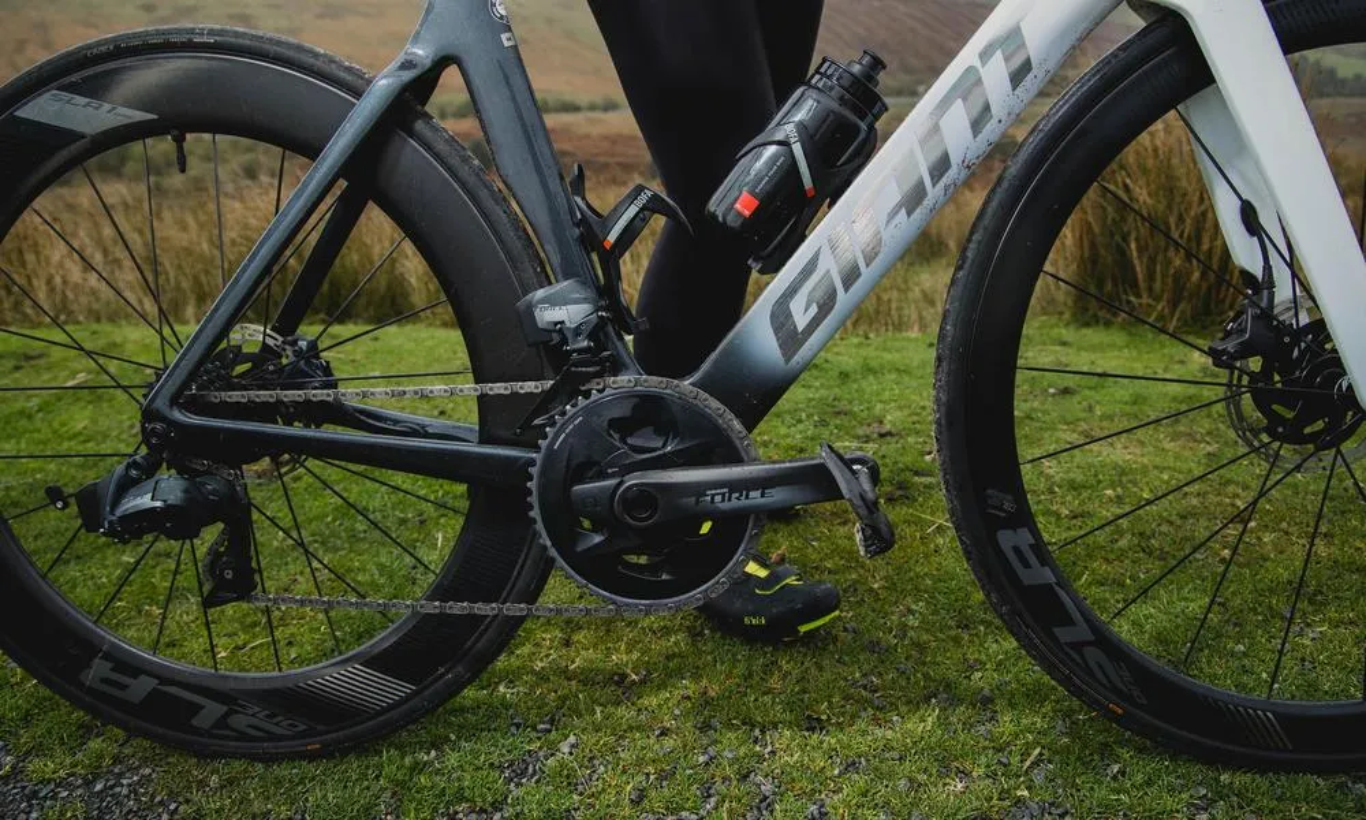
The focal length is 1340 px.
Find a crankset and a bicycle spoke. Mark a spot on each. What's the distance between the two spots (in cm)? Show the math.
Crankset: at (675, 494), depth ~ 114.0 cm
Bicycle spoke: at (1302, 576), depth ~ 121.8 cm
Offset across the image ~ 57.6 cm
Depth offset = 121.8 - 114.0 = 7.8 cm
Straight-line distance = sqrt(offset across the image**2 + depth offset**2) = sqrt(57.6**2 + 7.8**2) = 58.1 cm
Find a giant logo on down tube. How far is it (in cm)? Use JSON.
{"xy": [909, 201], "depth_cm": 111.5}
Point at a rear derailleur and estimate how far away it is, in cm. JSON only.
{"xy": [178, 518], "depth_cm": 116.9}
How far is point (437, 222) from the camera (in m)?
1.15
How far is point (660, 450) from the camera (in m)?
1.16
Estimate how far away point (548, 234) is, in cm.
115.8
